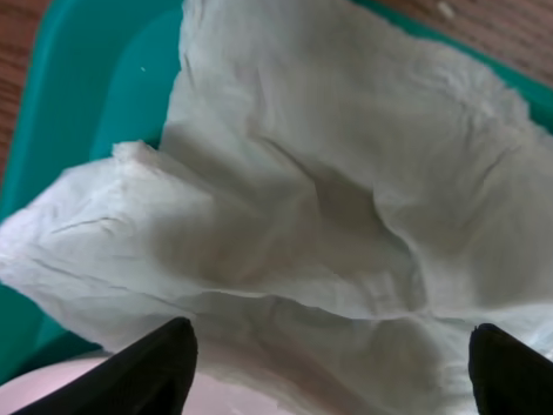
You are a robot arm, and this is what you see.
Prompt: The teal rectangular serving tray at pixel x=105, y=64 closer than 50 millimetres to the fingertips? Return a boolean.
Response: false

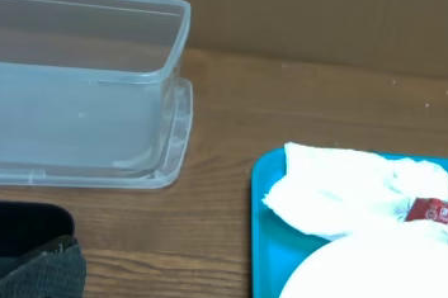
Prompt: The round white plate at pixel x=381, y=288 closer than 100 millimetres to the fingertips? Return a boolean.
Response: false

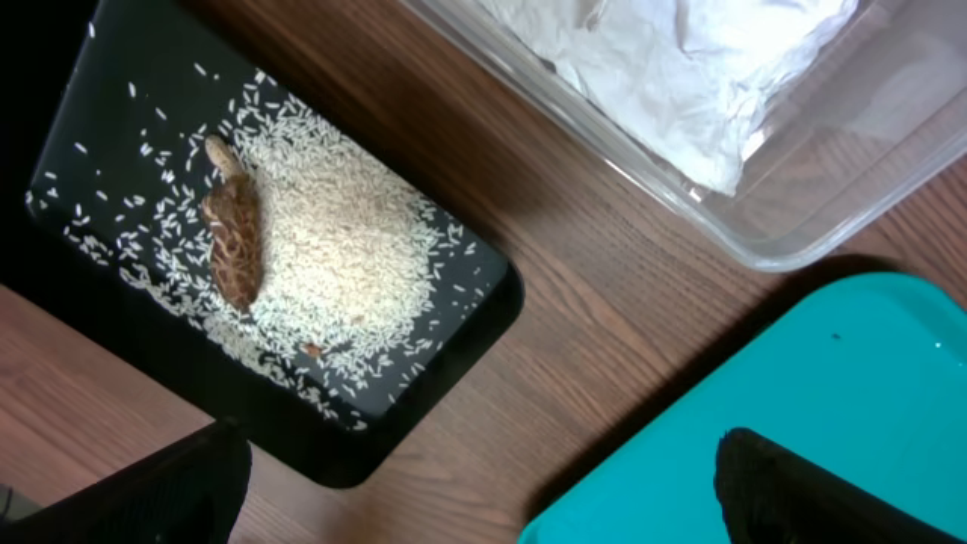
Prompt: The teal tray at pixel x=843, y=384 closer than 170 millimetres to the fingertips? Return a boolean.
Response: false

